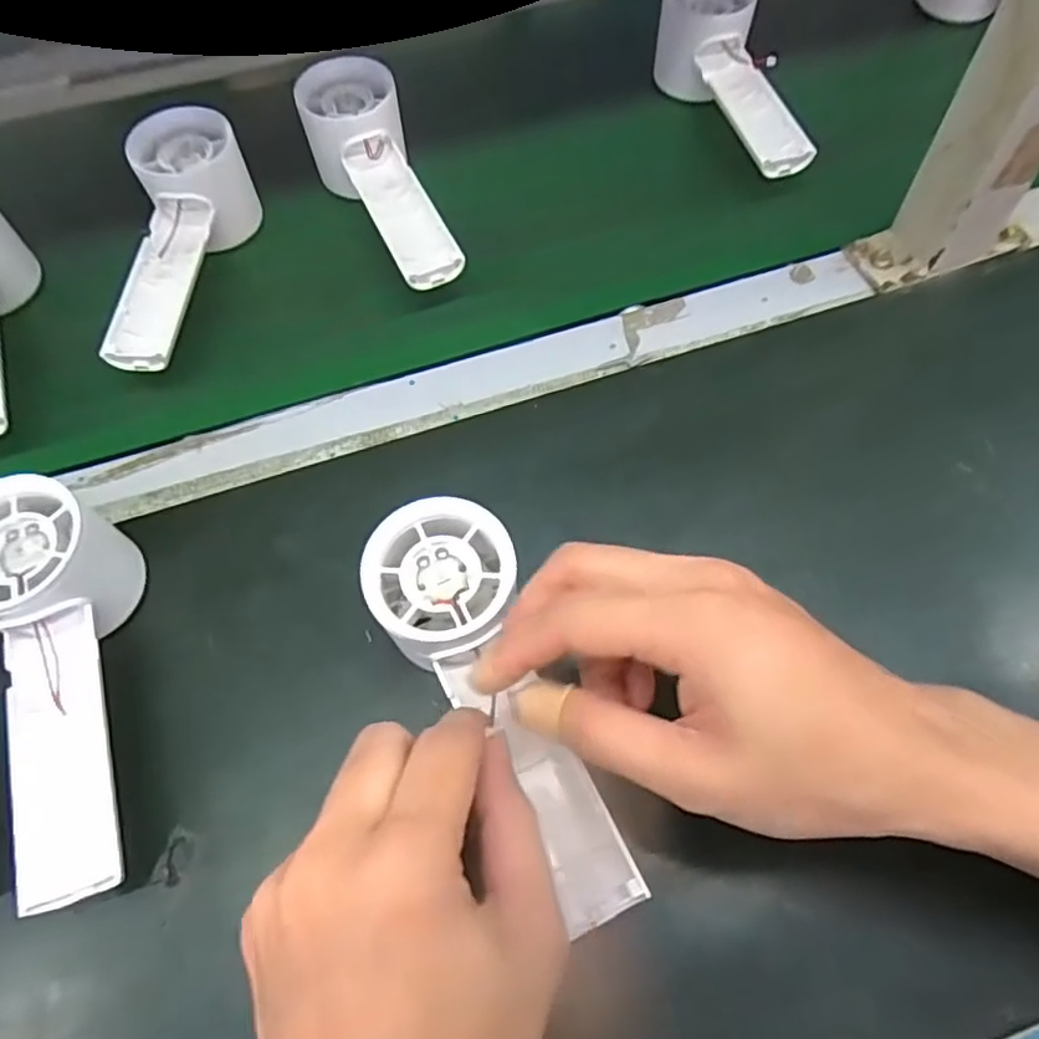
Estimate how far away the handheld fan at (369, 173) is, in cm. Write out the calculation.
Endpoints: (330, 58), (421, 291)
Physical size ≈ 14.3 cm
Size in pixels = √((421 − 330)² + (291 − 58)²) = 250 px
Focal length ≈ 700 px
Depth = focal length × physical size ÷ size in pixels = 700 × 14.3 ÷ 250 = 40.0 cm
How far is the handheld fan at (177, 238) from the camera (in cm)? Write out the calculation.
Endpoints: (196, 105), (162, 371)
Physical size ≈ 14.6 cm
Size in pixels = √((196 − 162)² + (371 − 105)²) = 268 px
Depth = focal length × physical size ÷ size in pixels = 700 × 14.6 ÷ 268 = 38.1 cm
